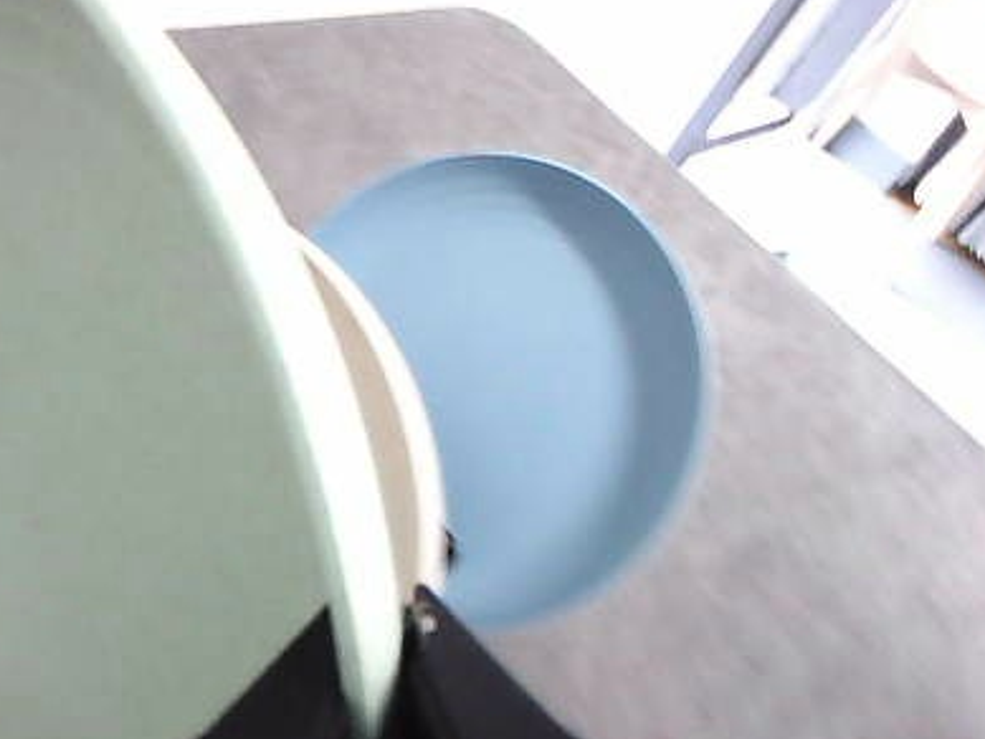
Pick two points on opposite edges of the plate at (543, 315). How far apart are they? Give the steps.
Real span ≈ 17.9 cm
Edge pixels: (463, 156), (615, 572)
Span in the image = √((615 − 463)² + (572 − 156)²) = 443 px
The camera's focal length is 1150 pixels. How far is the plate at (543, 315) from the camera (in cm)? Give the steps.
Depth = focal length × real span / span in the image = 1150 × 17.9 / 443 = 46.5 cm
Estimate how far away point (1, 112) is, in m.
0.16
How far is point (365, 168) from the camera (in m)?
0.75
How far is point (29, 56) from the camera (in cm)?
15.6
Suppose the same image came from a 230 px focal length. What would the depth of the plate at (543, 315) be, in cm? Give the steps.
Depth = focal length × real span / span in the image = 230 × 17.9 / 443 = 9.3 cm
